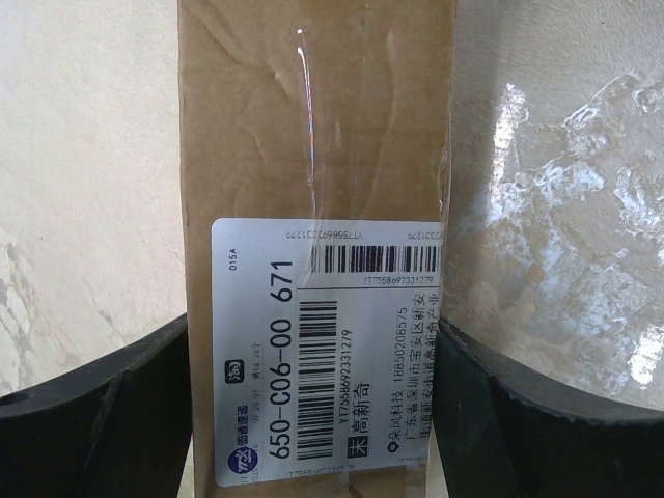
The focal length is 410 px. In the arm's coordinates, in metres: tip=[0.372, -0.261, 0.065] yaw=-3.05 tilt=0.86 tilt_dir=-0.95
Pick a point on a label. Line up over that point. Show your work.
Label: at (326, 305)
Spot straight below the gripper: (316, 319)
Offset right in the image ~ 0.019 m
Offset up in the image ~ 0.014 m
Image right, in the arm's axes = (cos(yaw), sin(yaw)) = (cos(-3.05), sin(-3.05)) = (-0.996, -0.091)
Image up, in the arm's axes = (-sin(yaw), cos(yaw)) = (0.091, -0.996)
Move = offset right * image right + offset up * image up = 0.019 * (-0.996, -0.091) + 0.014 * (0.091, -0.996) = (-0.018, -0.016) m
New position = tip + move = (0.372, -0.261) + (-0.018, -0.016) = (0.354, -0.277) m
Length of the move = sqrt((-0.018)**2 + (-0.016)**2) = 0.024 m
Already lined up (within 0.02 m)? 0.024 >= 0.02, so no
